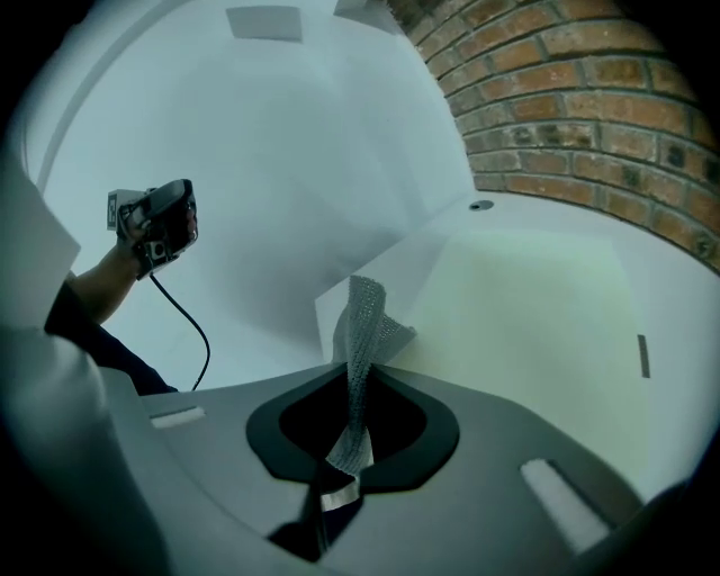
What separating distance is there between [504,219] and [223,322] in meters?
0.81

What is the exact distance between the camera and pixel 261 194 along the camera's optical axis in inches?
13.33

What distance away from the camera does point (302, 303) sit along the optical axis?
0.49m

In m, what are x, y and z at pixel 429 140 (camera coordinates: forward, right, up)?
(0.362, 0.184, 0.387)

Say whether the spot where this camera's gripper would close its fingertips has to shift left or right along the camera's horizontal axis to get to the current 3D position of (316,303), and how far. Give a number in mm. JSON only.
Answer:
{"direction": "left", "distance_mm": 107}

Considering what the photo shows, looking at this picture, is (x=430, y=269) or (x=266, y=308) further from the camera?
(x=266, y=308)

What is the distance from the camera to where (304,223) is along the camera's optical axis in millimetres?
397

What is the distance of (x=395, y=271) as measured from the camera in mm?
361

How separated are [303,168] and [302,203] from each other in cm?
8.2

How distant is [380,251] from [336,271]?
0.457 ft

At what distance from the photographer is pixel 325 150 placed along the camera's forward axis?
33.3cm

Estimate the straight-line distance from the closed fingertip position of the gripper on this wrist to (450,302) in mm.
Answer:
201

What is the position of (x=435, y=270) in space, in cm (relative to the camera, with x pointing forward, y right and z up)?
(30.3, 14.0, 2.3)

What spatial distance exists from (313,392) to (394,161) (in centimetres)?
49.0

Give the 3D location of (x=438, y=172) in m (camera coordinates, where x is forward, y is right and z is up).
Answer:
(0.411, 0.219, 0.314)

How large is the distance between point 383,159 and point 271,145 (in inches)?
10.55

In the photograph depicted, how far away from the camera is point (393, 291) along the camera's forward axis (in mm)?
319

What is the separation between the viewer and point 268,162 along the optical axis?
310mm

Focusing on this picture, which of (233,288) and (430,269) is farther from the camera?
(233,288)

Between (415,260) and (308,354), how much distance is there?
498 mm

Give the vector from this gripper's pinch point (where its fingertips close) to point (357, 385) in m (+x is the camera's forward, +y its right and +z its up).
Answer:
(-0.018, 0.005, -0.006)

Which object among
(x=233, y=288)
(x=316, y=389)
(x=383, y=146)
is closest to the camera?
(x=316, y=389)

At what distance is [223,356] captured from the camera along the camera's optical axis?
1.625 feet

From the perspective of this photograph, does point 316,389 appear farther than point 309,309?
No

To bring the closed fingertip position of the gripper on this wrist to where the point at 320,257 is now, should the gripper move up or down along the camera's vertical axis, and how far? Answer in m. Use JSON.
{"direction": "up", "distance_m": 0.122}

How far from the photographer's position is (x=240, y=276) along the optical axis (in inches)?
16.02

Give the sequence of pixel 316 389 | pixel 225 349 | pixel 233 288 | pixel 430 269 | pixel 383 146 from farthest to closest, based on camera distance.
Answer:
pixel 225 349 → pixel 233 288 → pixel 383 146 → pixel 430 269 → pixel 316 389
